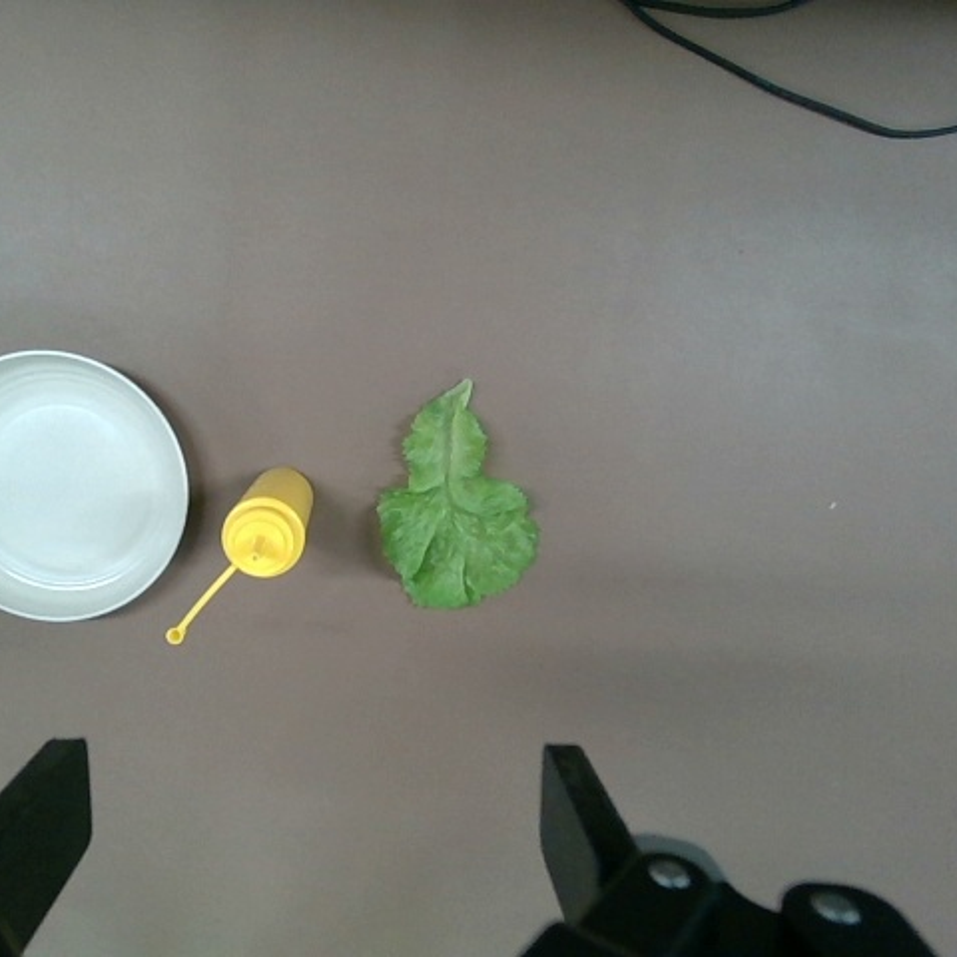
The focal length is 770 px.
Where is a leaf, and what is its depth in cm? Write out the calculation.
Location: (459, 533)
Endpoints: (411, 432), (490, 595)
Size in the image = sqrt((490 - 411)^2 + (595 - 432)^2) = 181 px
True size ≈ 13.9 cm
Distance from the camera = focal length * true size / size in the image = 770 * 13.9 / 181 = 59.1 cm
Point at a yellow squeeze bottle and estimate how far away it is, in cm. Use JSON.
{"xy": [264, 529], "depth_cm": 43.5}
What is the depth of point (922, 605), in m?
0.606
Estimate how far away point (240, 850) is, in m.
0.629
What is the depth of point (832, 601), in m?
0.604
